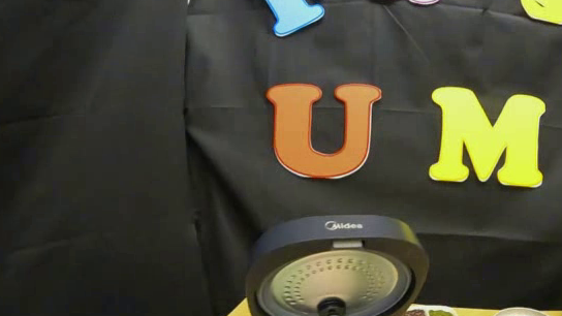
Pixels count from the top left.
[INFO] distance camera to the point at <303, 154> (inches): 36.4
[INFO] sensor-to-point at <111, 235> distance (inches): 29.2
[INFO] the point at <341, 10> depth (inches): 34.3
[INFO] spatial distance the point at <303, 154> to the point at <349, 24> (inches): 17.9
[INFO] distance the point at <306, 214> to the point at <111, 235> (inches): 21.1
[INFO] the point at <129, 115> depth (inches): 31.7
